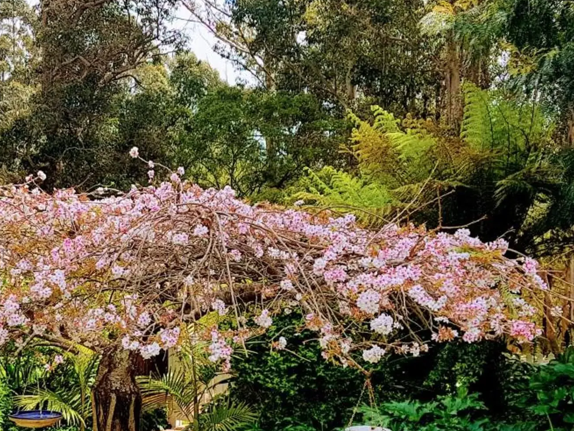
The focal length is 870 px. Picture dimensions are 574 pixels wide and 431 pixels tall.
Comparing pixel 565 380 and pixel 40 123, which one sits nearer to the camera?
pixel 565 380

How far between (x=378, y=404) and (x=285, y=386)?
0.82 metres

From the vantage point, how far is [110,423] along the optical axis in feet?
12.4

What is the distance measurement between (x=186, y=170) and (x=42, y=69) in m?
4.82

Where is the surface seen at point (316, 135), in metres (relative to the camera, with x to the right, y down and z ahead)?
(0.43, -1.28, 14.33)

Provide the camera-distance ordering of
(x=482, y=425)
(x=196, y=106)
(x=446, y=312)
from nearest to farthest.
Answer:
(x=446, y=312) < (x=482, y=425) < (x=196, y=106)

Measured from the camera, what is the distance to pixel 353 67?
54.2 feet

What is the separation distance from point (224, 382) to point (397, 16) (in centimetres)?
1024

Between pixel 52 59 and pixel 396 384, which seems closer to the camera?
pixel 396 384

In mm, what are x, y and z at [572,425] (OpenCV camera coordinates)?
(2071, 1557, 6731)

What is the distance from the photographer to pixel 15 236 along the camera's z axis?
340 centimetres

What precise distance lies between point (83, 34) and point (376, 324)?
15.5m

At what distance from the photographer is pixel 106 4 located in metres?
17.8

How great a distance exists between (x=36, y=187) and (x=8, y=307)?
1.15 m

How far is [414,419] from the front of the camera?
654cm

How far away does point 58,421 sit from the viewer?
7864mm

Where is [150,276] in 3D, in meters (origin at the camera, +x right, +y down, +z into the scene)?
(-0.51, 0.23, 3.20)

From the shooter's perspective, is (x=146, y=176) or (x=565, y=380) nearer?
(x=565, y=380)

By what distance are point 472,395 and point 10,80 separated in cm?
2049

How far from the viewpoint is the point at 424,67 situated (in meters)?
17.5

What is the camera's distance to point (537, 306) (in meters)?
3.79

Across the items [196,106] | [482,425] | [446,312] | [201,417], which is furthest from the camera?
[196,106]

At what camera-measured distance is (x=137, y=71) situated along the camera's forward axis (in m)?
19.0
